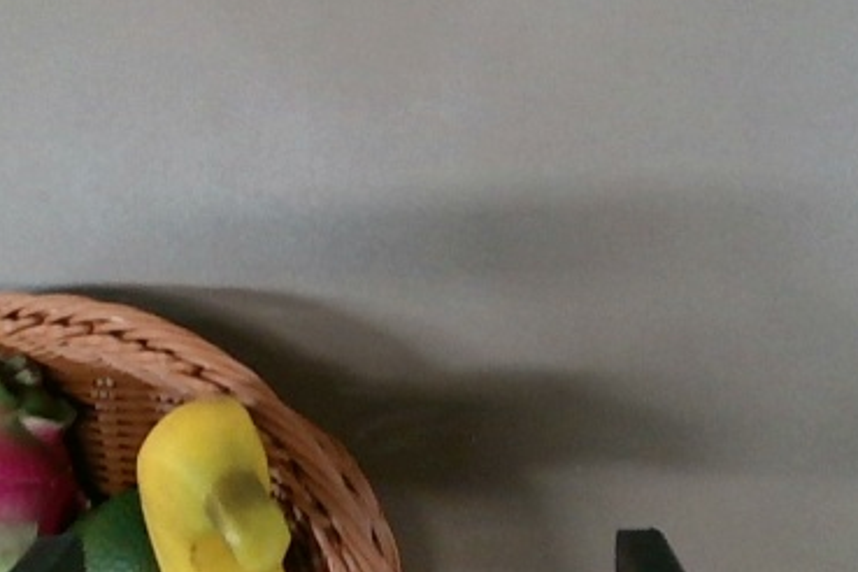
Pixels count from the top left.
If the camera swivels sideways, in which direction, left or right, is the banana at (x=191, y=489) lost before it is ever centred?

right

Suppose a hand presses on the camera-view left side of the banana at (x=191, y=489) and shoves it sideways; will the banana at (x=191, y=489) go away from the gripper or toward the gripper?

toward the gripper

